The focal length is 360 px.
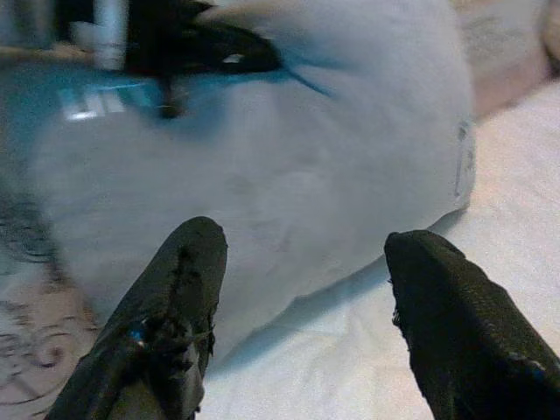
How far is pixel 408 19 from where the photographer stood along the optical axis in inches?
10.50

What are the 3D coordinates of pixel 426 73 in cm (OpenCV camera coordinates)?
(11.6, -10.6, 28.0)

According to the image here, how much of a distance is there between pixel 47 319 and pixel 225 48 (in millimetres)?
228

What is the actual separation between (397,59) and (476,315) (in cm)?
24.6

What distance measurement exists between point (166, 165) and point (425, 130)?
8.10 inches

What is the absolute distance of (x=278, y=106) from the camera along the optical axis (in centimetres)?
24.3

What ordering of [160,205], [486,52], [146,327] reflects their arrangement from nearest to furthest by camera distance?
[146,327] → [160,205] → [486,52]

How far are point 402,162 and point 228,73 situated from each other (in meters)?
0.15

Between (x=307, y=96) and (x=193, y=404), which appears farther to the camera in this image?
(x=307, y=96)

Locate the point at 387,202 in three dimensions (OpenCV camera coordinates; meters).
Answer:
(0.088, -0.004, 0.293)

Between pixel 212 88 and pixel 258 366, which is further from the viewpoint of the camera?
pixel 258 366

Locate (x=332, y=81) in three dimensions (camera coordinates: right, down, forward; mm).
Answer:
(38, -89, 252)

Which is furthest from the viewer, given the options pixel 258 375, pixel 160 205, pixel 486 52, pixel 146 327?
pixel 486 52

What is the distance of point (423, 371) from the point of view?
0.250 ft

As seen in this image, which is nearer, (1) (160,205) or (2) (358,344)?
(1) (160,205)

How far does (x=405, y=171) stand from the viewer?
0.29 meters

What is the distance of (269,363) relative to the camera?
280 mm

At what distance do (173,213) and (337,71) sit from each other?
15.0 centimetres

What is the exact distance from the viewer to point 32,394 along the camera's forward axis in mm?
253

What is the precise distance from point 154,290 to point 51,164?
186 mm

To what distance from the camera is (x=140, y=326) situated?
0.194 feet

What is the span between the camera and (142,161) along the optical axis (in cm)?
21.7

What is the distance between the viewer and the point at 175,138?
0.723ft
